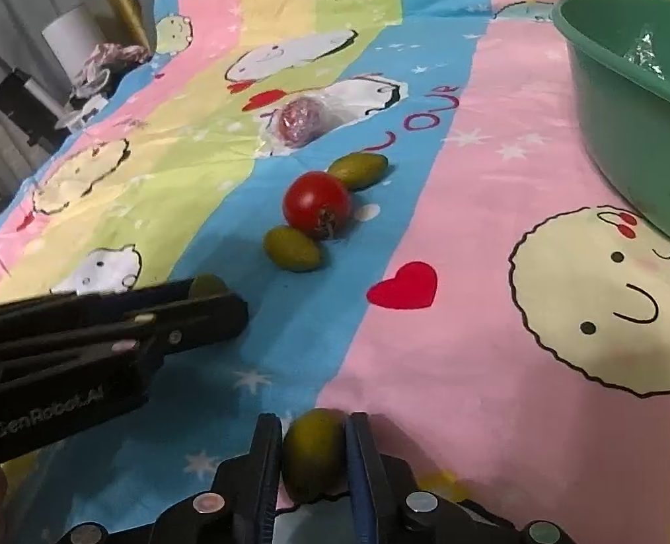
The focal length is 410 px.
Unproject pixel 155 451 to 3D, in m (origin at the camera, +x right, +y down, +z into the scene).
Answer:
(-0.067, 0.066, 0.131)

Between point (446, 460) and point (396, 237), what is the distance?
0.10 m

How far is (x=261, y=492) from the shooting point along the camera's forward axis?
0.08 m

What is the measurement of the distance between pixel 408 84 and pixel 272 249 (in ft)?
0.63

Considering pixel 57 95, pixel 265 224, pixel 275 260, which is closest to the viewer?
pixel 275 260

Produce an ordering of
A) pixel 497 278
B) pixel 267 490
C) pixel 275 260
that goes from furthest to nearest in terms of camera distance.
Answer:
pixel 275 260 → pixel 497 278 → pixel 267 490

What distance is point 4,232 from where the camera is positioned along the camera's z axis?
37.0 centimetres

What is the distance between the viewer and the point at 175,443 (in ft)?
0.43

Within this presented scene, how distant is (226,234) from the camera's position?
0.22 m

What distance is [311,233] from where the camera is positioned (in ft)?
0.61

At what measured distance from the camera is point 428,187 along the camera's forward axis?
0.20m

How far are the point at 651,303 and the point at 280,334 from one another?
0.483 ft

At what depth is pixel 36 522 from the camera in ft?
0.38

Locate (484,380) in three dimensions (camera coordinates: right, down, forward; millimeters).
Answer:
(48, 34, 121)

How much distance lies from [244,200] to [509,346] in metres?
0.17

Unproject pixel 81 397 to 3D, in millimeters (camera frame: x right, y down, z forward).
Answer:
(-61, 29, 81)

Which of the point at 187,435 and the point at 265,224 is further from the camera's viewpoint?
the point at 265,224

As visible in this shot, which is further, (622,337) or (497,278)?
(497,278)

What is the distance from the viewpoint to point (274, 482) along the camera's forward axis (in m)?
0.09

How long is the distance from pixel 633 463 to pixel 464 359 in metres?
0.07

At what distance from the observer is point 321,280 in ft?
0.57

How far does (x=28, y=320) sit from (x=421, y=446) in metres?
0.16

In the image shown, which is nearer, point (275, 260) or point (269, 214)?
point (275, 260)
